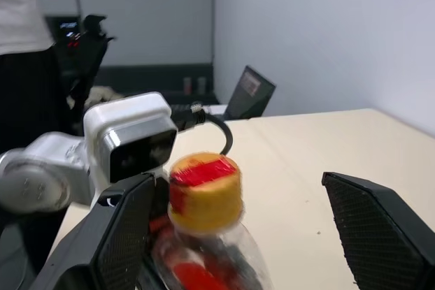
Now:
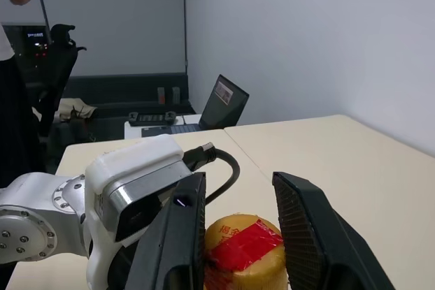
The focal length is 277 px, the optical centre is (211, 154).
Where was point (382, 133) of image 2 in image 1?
[413, 129]
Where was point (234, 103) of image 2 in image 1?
[260, 95]
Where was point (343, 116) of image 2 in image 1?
[371, 109]
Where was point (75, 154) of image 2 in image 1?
hidden
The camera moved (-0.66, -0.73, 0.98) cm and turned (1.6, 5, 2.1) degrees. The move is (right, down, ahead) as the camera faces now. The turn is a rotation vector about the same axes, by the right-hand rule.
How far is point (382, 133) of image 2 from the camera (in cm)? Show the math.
Match in image 1: (413, 129)
Lens distortion: small
Without the rotation = (413, 129) rotated by (-1.6, -5, -2.1) degrees = (377, 131)
Parallax in x = 377 - 382 = -5 px, too small to triangulate
Depth ≈ 73.3 cm
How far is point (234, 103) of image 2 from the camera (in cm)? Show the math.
Match in image 1: (260, 95)
Lens distortion: small
Without the rotation = (260, 95) rotated by (-1.6, -5, -2.1) degrees = (233, 102)
Parallax in x = 233 - 234 = -1 px, too small to triangulate
Depth ≈ 98.7 cm
